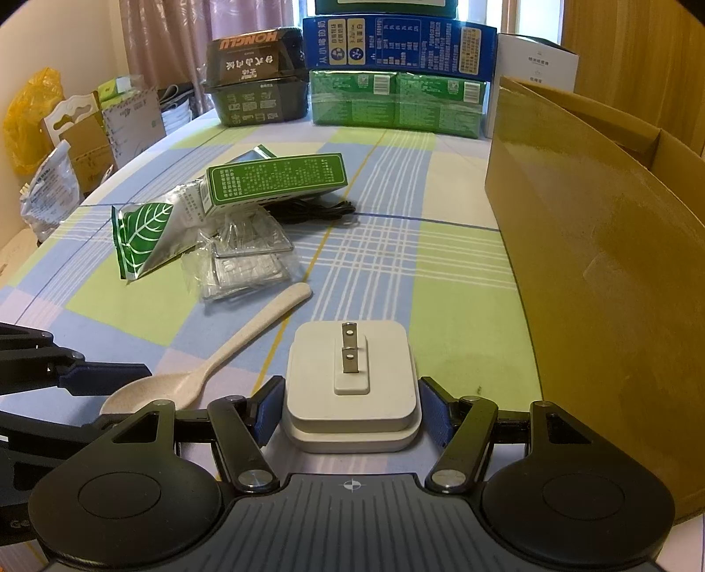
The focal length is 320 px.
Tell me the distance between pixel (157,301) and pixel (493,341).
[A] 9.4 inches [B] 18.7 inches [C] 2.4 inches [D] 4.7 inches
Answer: [A]
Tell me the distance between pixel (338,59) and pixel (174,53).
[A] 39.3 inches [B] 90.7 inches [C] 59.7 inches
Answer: [C]
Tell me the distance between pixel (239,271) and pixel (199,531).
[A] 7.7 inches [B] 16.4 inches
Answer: [A]
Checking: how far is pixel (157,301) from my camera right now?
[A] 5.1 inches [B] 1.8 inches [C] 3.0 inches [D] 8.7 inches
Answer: [D]
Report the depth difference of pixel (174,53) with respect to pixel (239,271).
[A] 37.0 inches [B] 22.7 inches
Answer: [A]
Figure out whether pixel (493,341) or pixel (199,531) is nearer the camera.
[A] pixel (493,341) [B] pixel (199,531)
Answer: [B]
